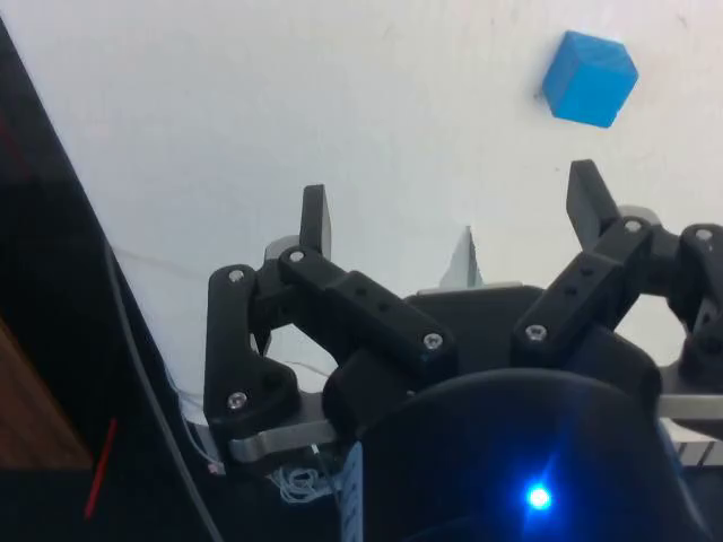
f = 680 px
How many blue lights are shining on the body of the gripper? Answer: There is one blue light shining on the gripper.
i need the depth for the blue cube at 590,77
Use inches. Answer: 20.3
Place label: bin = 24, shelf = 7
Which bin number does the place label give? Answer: The label gives bin number 24.
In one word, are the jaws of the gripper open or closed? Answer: Open
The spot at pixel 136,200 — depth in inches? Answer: 26.6
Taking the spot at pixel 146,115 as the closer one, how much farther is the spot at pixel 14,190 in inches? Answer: 37.3
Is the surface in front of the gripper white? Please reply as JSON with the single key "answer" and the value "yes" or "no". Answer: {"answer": "yes"}
